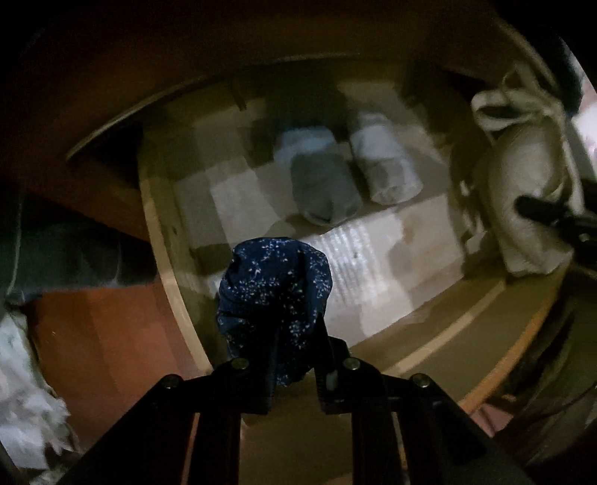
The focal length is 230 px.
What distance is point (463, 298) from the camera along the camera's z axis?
19.4 centimetres

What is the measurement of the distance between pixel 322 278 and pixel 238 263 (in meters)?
0.046

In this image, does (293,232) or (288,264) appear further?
(293,232)

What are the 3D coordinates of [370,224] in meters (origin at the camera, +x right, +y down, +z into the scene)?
(0.077, -0.033, 0.223)

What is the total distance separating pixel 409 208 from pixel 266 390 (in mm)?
234

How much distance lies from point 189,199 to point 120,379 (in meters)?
0.534

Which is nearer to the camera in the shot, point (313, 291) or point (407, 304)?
point (313, 291)

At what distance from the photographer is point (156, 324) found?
42.8cm

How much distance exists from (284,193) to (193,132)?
117 mm

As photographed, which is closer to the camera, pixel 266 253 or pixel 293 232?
pixel 266 253

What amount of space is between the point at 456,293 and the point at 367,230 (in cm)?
13.0

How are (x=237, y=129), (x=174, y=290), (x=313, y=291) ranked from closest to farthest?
1. (x=313, y=291)
2. (x=174, y=290)
3. (x=237, y=129)

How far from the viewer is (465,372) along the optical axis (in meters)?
0.113

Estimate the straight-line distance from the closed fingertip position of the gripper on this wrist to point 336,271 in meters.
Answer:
0.095

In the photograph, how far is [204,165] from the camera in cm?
21.2

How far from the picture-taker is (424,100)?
0.807 ft

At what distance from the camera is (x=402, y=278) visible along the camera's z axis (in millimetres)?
219

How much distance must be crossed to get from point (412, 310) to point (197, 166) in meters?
0.271

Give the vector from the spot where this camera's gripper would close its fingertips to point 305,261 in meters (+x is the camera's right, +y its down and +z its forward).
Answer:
(0.006, -0.032, -0.006)

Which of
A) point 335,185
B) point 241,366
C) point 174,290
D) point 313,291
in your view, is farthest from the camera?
point 335,185

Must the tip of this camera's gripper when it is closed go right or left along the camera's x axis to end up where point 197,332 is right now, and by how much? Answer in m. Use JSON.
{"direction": "left", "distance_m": 0.067}

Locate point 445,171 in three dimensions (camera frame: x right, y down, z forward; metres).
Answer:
(0.202, -0.113, 0.243)

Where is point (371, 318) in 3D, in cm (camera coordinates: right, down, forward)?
(7.5, 6.1, 21.1)

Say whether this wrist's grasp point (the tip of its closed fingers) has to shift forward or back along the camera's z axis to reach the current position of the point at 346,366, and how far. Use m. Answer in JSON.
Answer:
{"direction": "back", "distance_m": 0.051}

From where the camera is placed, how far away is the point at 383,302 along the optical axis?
8.43 inches

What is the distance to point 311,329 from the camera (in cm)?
11.2

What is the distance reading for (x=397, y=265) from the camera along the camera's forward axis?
0.220 metres
